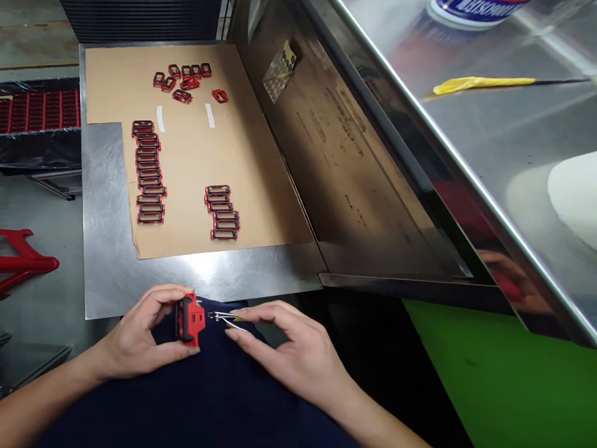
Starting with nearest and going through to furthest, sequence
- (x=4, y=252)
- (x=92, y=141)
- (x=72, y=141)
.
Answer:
(x=92, y=141) < (x=72, y=141) < (x=4, y=252)

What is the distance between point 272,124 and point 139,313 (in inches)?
28.27

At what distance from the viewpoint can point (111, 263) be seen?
35.3cm

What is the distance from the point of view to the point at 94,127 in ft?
1.29

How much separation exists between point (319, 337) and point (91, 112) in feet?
2.75

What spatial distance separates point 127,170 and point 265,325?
21.18 inches

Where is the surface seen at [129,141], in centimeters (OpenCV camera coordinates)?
(-43.0, -31.2, 42.9)

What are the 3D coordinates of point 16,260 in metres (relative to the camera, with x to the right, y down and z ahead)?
(-1.336, 0.275, 0.539)

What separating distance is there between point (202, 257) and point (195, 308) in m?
0.27

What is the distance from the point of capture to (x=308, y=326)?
24.3 cm

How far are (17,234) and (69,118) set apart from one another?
96.3 centimetres

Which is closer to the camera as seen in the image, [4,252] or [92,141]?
[92,141]

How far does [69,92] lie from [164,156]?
0.65 m

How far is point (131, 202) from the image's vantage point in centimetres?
40.2

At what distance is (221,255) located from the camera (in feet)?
1.59

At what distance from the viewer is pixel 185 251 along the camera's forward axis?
44.2 cm

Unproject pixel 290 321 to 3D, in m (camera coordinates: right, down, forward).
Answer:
(-0.009, 0.130, 0.237)

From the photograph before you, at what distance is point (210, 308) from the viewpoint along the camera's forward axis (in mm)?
397

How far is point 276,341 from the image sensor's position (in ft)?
0.79

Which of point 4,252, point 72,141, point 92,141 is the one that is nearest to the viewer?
point 92,141

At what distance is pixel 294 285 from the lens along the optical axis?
556 mm

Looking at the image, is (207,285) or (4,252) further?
(4,252)
